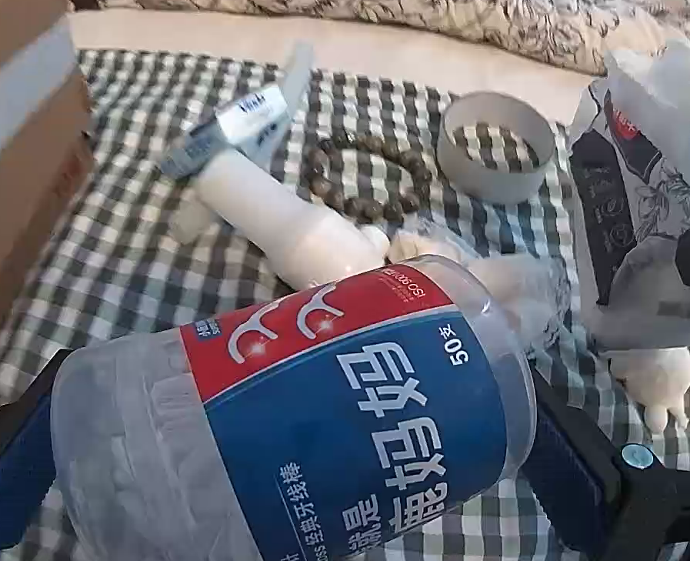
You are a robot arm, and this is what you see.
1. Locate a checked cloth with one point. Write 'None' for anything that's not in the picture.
x=123, y=263
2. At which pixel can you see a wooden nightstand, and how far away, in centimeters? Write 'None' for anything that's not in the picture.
None
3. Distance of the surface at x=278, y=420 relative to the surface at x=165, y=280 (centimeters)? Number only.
17.7
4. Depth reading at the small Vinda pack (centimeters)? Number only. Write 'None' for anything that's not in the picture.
23.0
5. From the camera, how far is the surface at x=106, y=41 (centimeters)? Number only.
36.5
